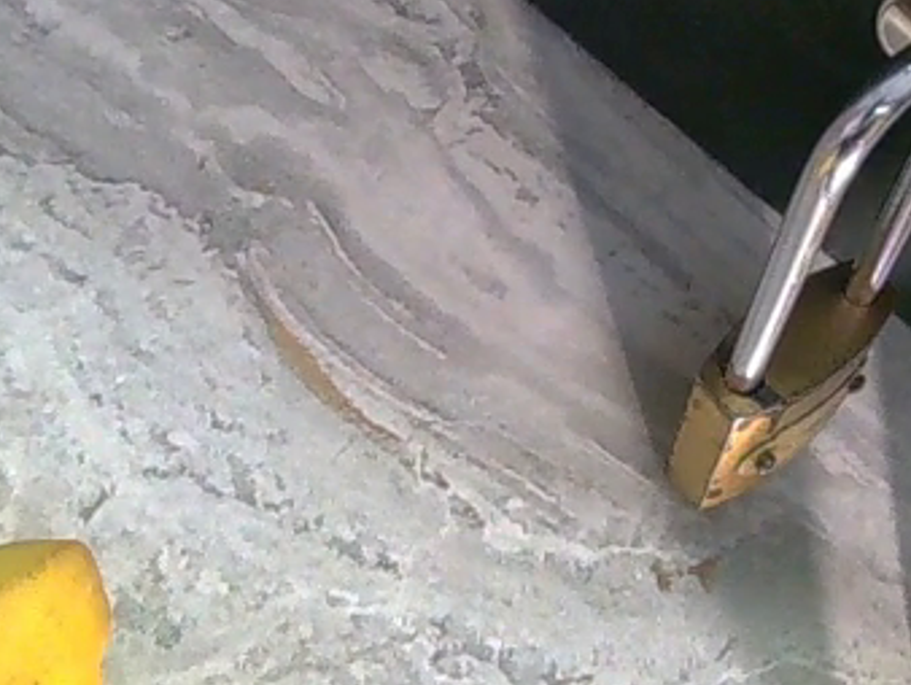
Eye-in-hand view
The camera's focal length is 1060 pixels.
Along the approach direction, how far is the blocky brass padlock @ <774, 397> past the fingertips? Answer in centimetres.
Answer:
3.3 centimetres
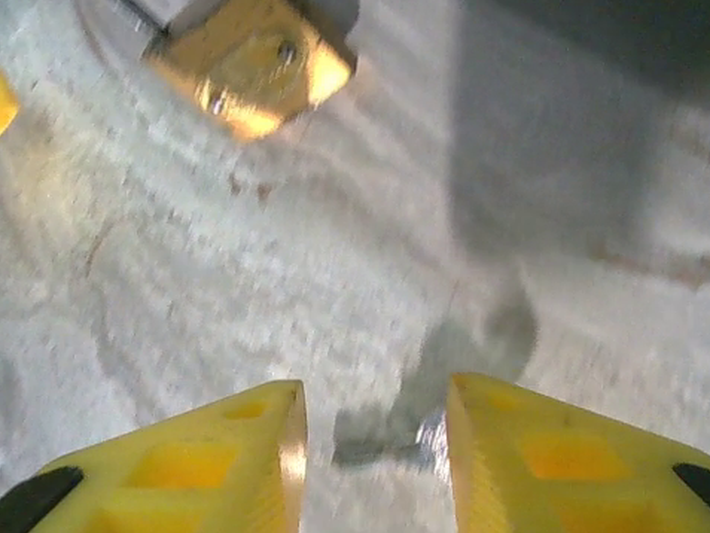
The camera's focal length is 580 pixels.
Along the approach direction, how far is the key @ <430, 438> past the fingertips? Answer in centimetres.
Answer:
0.8 centimetres
